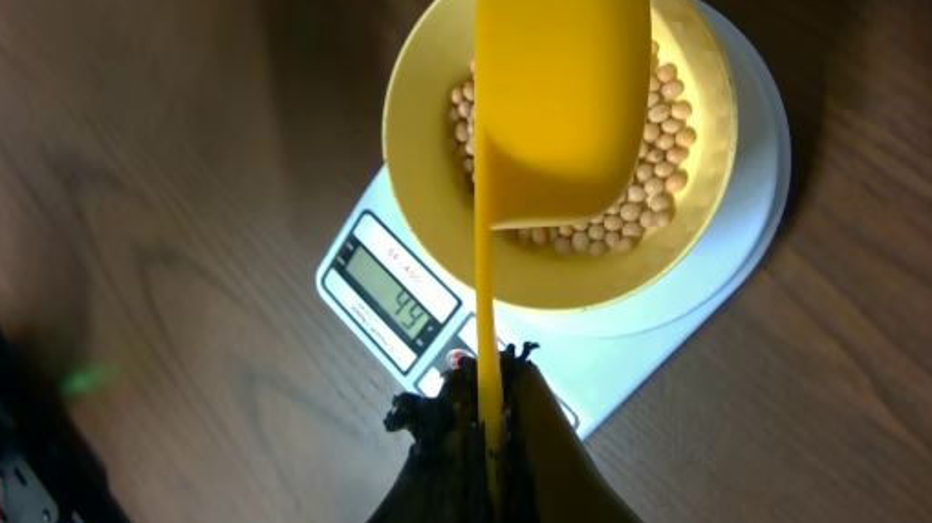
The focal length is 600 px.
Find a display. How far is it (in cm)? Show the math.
Position in the image: (390, 295)
Edges: (352, 257), (421, 328)
Apparent size = √((421 - 352)² + (328 - 257)²) = 99 px
Actual size ≈ 5.0 cm
Distance from the camera = focal length · actual size / apparent size = 600 · 5.0 / 99 = 30.3 cm
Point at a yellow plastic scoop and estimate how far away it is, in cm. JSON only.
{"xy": [561, 77], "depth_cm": 10.2}
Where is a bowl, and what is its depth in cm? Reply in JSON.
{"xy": [544, 280], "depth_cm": 21.3}
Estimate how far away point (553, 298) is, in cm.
20.0
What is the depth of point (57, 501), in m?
0.41
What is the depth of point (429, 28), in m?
0.21
